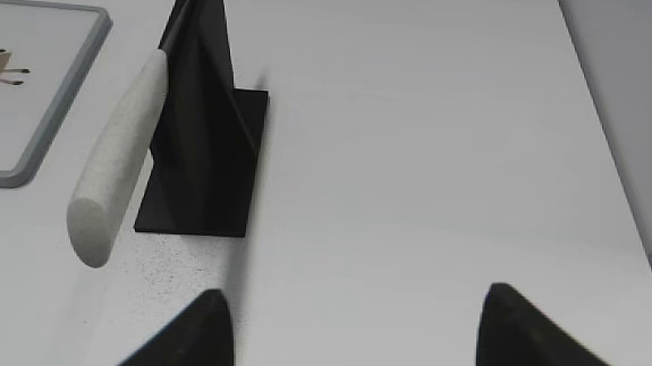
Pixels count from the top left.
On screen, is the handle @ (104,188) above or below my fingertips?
above
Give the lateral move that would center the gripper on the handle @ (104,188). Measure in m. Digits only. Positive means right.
-0.107
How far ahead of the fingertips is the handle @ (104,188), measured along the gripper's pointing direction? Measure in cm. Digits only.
12.7
